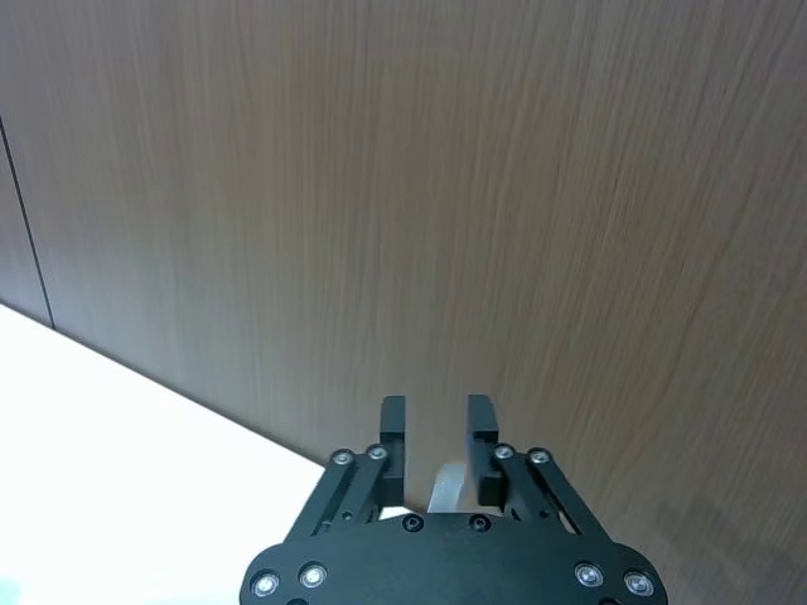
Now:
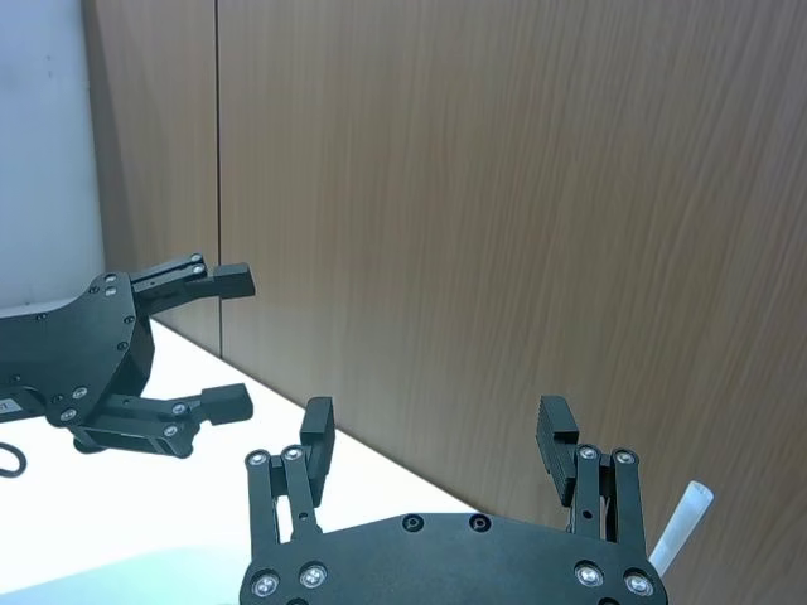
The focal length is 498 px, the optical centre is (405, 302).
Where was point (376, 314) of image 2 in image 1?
[204, 270]
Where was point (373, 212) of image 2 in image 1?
[180, 147]
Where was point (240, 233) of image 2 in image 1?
[39, 178]
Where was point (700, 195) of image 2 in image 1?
[530, 116]
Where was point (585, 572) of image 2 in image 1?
on the gripper
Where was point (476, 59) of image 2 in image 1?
out of view
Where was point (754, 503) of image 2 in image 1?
[597, 454]
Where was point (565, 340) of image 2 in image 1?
[402, 292]
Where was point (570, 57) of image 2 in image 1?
out of view
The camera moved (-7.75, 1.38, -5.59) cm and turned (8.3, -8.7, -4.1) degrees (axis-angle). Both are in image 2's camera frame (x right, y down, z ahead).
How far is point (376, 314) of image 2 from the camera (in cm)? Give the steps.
Same point in image 1: (204, 270)
Lens distortion: small
Without the rotation = (204, 270) rotated by (-8.3, 8.7, 4.1) degrees = (288, 331)
Shift in x = 288 − 376 = -88 px
Pixels from centre = 288 − 405 = -117 px
Depth = (focal length × move right − pixels from centre × move ahead) ÷ shift = (498 × (-7.75) − (-117) × (-5.59)) ÷ (-88) = (-3859.5 − 654.03) ÷ (-88) = -4513.53 ÷ (-88) = 51.3 cm
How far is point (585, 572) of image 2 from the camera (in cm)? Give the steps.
Same point in image 1: it moves with the camera, so can't triangulate
Depth ≈ 10.5 cm
